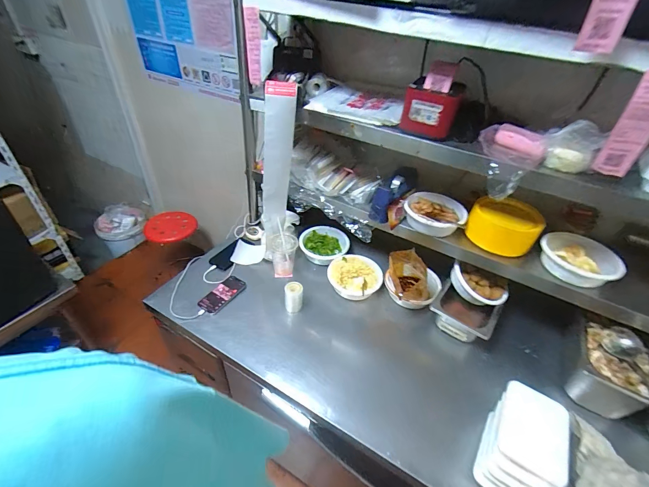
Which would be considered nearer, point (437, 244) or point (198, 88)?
point (437, 244)

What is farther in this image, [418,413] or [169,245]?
[169,245]

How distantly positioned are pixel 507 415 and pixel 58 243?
2228mm

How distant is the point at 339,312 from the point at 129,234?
5.691 feet

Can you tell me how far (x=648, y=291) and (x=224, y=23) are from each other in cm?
150.9

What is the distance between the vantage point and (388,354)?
3.201 ft

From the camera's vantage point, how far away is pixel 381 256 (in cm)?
122.9

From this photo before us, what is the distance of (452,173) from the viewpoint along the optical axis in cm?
106.8

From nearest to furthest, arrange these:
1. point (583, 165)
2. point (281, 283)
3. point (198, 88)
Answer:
point (583, 165) → point (281, 283) → point (198, 88)

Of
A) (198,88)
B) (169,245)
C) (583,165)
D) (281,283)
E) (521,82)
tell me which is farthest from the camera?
(169,245)

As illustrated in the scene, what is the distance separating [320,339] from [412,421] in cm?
33.5

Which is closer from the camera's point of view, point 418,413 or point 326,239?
point 418,413

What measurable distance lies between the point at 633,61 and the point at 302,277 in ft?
2.974

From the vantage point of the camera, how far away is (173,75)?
144.1 centimetres

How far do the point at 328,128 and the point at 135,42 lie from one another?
3.819 feet

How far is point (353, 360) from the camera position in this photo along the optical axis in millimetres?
982

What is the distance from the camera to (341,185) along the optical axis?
1041 millimetres

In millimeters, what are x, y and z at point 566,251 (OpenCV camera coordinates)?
(616, 20, 818)

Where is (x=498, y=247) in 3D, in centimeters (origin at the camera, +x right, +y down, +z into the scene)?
(46.4, 1.1, 85.3)

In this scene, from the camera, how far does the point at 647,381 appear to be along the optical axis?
69.0 centimetres

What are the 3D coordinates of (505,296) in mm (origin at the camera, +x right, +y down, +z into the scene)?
(501, 147, 890)

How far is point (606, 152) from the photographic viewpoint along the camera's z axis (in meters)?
0.612

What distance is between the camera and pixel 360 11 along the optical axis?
2.177ft
